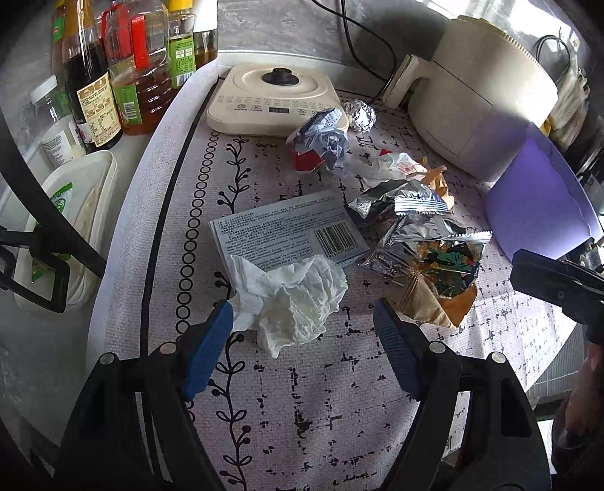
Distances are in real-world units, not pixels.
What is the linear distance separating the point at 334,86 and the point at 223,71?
211 millimetres

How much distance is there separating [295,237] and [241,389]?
0.373ft

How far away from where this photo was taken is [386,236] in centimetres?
14.6

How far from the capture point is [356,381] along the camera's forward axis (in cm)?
14.3

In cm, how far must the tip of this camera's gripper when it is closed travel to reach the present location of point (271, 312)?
1.9

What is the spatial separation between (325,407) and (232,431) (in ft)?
0.215

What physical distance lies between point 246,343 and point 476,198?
0.379 m

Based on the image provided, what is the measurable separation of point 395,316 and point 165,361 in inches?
3.76

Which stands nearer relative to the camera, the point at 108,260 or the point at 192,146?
the point at 108,260

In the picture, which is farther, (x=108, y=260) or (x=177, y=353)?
(x=108, y=260)

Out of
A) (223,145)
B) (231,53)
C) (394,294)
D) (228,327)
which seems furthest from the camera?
(231,53)

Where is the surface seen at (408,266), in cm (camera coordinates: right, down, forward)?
(7.1, 1.6, 14.3)

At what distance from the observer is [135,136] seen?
22.4cm

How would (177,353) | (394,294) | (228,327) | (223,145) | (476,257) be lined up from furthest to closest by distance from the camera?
(223,145)
(394,294)
(476,257)
(228,327)
(177,353)

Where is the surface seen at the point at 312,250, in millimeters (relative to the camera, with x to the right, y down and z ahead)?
(8, 6, 164)

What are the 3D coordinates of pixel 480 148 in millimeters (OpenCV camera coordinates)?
(279, -145, 260)

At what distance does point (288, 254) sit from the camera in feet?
0.520

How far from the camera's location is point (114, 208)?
0.567 feet

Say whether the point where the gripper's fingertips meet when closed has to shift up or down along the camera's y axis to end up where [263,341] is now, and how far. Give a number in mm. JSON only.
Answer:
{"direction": "down", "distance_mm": 27}

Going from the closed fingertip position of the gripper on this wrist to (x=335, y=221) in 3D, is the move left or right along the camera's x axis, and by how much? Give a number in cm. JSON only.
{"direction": "right", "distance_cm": 2.7}

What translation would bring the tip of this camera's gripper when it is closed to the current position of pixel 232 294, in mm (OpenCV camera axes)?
(-49, 3, 29)

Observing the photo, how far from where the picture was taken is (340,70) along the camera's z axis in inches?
13.76

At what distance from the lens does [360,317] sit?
0.168 metres

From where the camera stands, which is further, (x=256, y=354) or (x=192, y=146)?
(x=192, y=146)

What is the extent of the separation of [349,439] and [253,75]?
17.84 inches

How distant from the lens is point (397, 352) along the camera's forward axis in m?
0.080

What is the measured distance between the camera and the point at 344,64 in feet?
1.133
